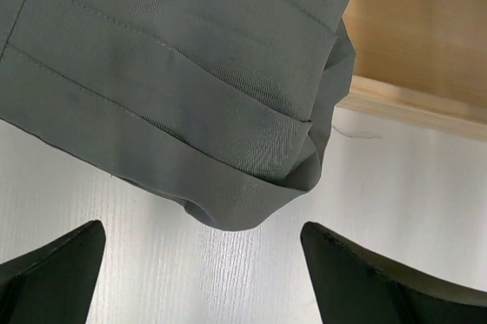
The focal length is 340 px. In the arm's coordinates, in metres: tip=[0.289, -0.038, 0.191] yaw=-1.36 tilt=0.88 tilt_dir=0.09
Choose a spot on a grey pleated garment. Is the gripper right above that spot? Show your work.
Grey pleated garment: pixel (166, 77)
Where the gripper would land: (180, 206)
Offset right in the picture ≈ -0.018 m
Offset up in the picture ≈ 0.078 m
Picture right, in the arm's axes = (cos(yaw), sin(yaw)) = (cos(-1.36), sin(-1.36)) = (0.209, -0.978)
Picture up, in the arm's axes = (-sin(yaw), cos(yaw)) = (0.978, 0.209)
Move = offset right × picture right + offset up × picture up = -0.018 × (0.209, -0.978) + 0.078 × (0.978, 0.209) = (0.073, 0.034) m
Target = tip + move = (0.289, -0.038) + (0.073, 0.034) = (0.362, -0.004) m
Length of the move = √(0.073² + 0.034²) = 0.081 m
Lined up (within 0.02 m)? 0.081 ≥ 0.02, so no
